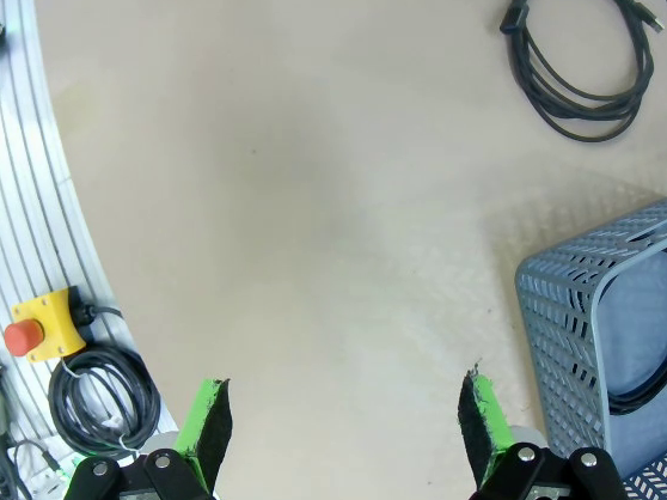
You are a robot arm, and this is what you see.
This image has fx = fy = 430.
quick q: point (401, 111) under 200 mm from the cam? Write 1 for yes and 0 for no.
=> 0
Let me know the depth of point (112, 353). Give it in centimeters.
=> ~45.0 cm
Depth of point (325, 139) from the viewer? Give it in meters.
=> ~0.310 m
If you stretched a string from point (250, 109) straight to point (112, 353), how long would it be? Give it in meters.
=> ~0.330 m
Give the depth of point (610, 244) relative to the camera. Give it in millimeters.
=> ~251 mm
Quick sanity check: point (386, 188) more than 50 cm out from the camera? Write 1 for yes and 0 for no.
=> 0
